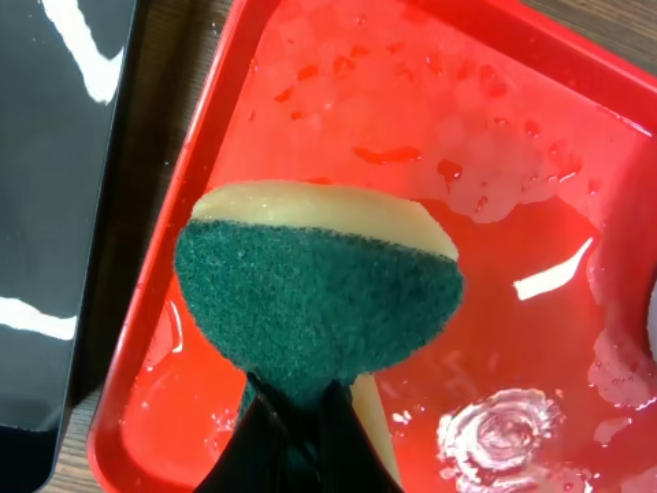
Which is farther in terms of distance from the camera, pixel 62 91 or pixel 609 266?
pixel 609 266

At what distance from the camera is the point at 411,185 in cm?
21.0

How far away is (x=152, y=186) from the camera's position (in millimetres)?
195

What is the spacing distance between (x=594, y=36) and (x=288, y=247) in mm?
198

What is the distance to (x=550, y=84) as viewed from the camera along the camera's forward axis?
20.4 centimetres

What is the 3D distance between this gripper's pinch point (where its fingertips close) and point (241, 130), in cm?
13.2

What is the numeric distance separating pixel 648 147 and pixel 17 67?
0.936 ft

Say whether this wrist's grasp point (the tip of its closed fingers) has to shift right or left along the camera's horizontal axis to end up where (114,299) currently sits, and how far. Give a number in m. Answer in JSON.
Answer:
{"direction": "left", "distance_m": 0.097}

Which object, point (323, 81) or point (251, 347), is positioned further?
point (323, 81)

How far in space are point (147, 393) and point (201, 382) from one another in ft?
0.10

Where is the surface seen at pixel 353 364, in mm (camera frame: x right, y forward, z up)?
(5, 85, -23)

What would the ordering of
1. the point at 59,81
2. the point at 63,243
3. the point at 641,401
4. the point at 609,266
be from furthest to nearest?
the point at 641,401
the point at 609,266
the point at 63,243
the point at 59,81

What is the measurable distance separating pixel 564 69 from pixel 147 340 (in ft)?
0.75

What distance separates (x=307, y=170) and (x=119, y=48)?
9.2cm

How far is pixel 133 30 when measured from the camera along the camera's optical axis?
0.552 ft

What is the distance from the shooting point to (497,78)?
200 millimetres

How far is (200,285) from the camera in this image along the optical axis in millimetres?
84

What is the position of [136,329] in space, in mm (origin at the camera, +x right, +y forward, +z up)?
(-91, 205, -39)

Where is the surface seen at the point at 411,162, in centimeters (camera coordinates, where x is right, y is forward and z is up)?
(3.8, 20.7, 3.9)

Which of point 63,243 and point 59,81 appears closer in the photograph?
point 59,81

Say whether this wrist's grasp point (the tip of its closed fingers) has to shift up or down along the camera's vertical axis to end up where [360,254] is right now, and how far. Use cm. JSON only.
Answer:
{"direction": "up", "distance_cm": 3.2}

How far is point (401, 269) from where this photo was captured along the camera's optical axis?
8.3 centimetres

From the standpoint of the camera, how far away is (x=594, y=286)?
0.24 metres

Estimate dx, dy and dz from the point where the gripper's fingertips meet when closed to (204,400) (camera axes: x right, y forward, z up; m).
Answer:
(-0.060, 0.138, -0.048)

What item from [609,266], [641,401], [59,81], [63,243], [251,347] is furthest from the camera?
[641,401]

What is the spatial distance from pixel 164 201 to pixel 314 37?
93 mm

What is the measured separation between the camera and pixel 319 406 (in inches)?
3.25
